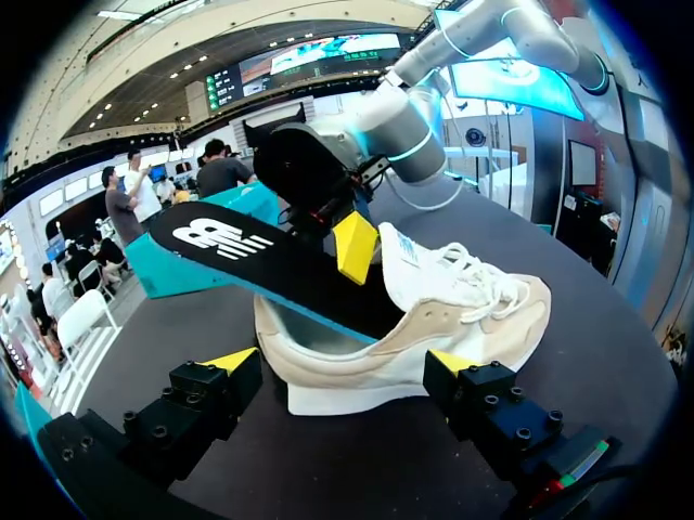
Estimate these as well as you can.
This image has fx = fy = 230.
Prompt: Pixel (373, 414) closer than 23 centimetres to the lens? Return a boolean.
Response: true

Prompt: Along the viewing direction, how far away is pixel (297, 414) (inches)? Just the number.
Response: 6.7

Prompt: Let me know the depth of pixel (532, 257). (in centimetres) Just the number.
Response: 30.6

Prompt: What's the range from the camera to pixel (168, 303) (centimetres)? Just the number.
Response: 37.6

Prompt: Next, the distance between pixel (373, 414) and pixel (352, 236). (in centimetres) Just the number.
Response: 15.0

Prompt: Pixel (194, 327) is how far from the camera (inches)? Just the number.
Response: 11.9

